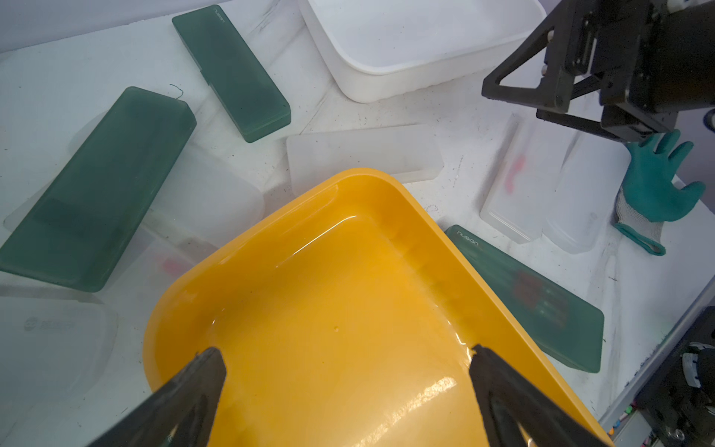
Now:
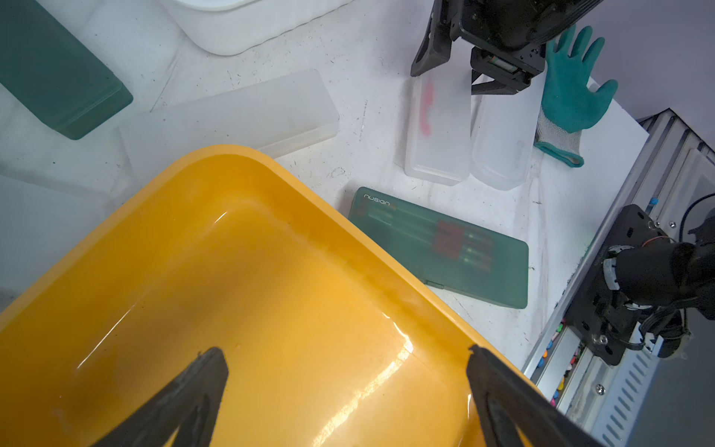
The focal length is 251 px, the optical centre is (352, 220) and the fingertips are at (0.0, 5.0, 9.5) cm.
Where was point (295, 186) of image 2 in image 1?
[419, 210]
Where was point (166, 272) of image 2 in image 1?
[292, 255]
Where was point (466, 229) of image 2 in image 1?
[544, 283]
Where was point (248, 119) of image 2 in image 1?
[374, 152]
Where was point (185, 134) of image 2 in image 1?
[328, 154]
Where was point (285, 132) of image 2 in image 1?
[399, 168]
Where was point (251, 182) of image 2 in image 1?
[372, 201]
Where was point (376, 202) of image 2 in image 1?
[466, 240]
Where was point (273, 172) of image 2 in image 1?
[402, 195]
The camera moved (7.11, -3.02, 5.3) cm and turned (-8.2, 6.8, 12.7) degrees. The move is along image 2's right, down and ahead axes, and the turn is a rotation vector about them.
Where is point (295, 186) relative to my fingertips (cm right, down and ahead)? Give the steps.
In image 1: (419, 210)
Lens distortion: small
Without the rotation = (419, 210) rotated by (8.2, -6.8, -12.7) degrees = (381, 163)
Shift in x = 381 - 295 = 86 px
Pixels from centre = 381 - 352 = 29 px
Depth = (focal length × move right - pixels from centre × move ahead) / shift = (251 × 7.11 - 29 × 5.3) / 86 = (1784.61 - 153.7) / 86 = 1630.91 / 86 = 19.0 cm
Right of the camera ≈ -4.3 cm
Down from the camera ≈ -2.3 cm
From the fingertips = (right, down, depth) - fingertips = (-4.3, -2.3, 19.0) - (0.0, 5.0, 9.5) = (-4.3, -7.3, 9.5) cm
Between the fingers? no
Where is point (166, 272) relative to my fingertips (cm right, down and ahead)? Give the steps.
In image 1: (292, 255)
Lens distortion: small
Without the rotation = (292, 255) rotated by (8.2, -6.8, -12.7) degrees = (266, 236)
Shift in x = 266 - 166 = 100 px
Pixels from centre = 266 - 352 = -86 px
Depth = (focal length × move right - pixels from centre × move ahead) / shift = (251 × 7.11 - (-86) × 5.3) / 100 = (1784.61 - (-455.8)) / 100 = 2240.41 / 100 = 22.4 cm
Right of the camera ≈ -16.6 cm
Down from the camera ≈ 4.4 cm
From the fingertips = (right, down, depth) - fingertips = (-16.6, 4.4, 22.4) - (0.0, 5.0, 9.5) = (-16.6, -0.6, 12.9) cm
Between the fingers? no
